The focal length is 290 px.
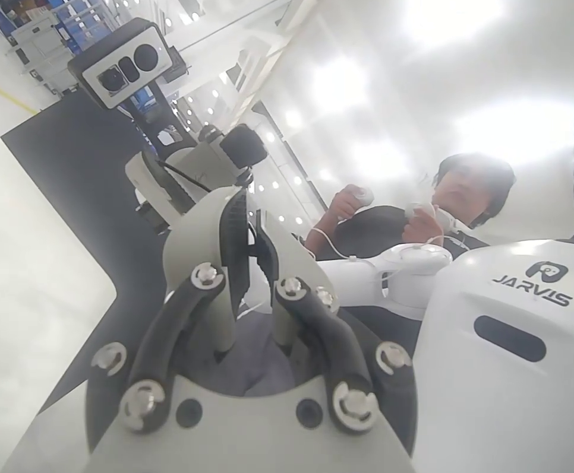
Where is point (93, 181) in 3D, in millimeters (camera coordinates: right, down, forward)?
(-562, -159, 754)

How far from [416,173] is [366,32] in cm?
216.4

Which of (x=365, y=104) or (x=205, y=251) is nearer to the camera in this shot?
(x=205, y=251)

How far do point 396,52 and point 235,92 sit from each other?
397.2cm

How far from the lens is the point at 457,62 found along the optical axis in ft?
10.230

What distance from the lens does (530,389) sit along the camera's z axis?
267mm

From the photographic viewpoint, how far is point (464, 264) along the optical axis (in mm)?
403

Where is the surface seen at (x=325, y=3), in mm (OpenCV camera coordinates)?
(569, -3274, 3763)

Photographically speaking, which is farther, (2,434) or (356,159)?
(356,159)

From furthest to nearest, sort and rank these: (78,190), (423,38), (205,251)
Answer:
(423,38) → (78,190) → (205,251)

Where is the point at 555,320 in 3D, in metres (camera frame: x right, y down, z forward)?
(0.245, 0.077, 0.273)

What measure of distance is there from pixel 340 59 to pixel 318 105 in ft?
3.277

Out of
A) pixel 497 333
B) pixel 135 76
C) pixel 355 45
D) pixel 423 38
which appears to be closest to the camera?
pixel 135 76

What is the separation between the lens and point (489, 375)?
0.975ft

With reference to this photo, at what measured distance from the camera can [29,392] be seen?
0.813 ft

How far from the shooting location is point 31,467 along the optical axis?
20.6cm

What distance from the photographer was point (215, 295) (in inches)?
3.45

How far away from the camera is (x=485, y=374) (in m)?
0.302

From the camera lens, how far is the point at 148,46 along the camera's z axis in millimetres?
181

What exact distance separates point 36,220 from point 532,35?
150.05 inches

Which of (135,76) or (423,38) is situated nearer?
(135,76)

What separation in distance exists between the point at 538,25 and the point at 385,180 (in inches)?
113.43

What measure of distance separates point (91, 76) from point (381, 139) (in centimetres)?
495.3
